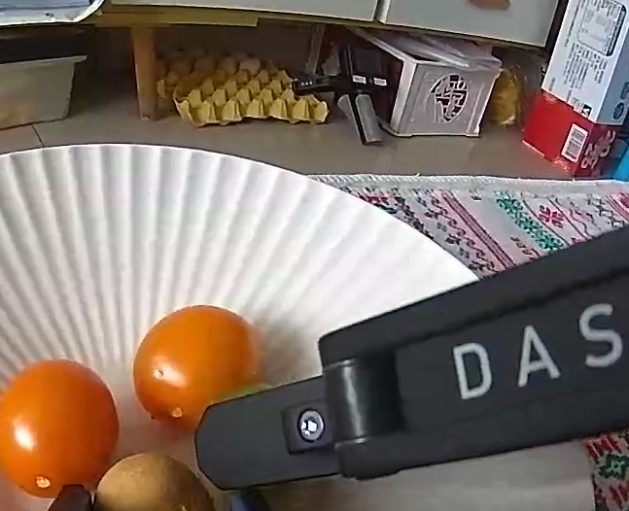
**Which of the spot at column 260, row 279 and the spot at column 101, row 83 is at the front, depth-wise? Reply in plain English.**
The spot at column 260, row 279, by the look of it.

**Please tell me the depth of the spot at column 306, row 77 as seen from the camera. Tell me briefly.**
Depth: 138.0 centimetres.

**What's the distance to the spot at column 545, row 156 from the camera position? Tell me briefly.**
Around 148.0 centimetres.

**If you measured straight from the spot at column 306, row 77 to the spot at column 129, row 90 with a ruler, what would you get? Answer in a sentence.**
I'd say 35.5 centimetres.

